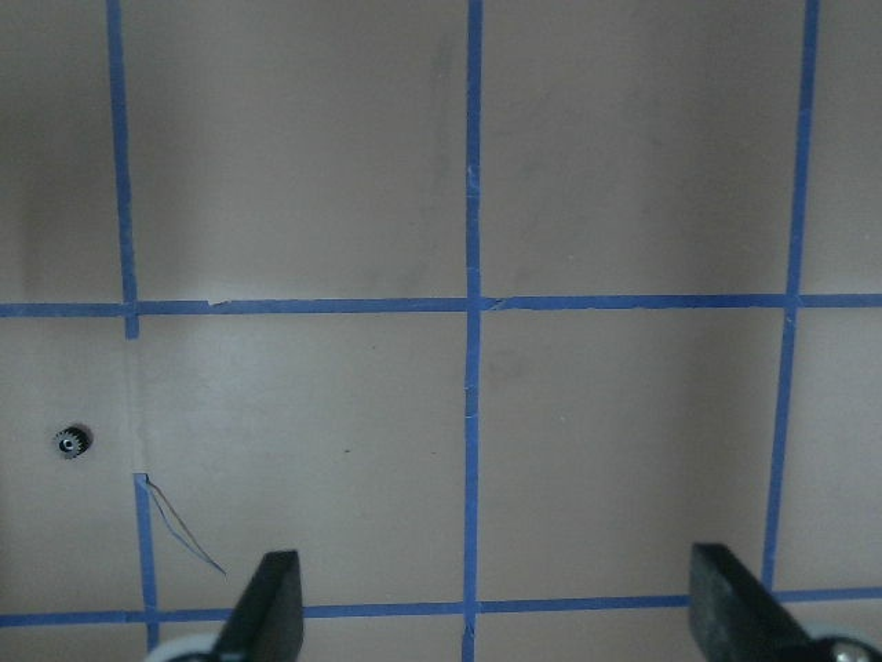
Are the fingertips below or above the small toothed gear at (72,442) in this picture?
below
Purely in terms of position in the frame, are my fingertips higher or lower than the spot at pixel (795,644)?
higher
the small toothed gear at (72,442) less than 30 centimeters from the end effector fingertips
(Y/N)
N
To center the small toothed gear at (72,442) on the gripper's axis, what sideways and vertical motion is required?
left: 28.1 centimeters, down: 5.5 centimeters
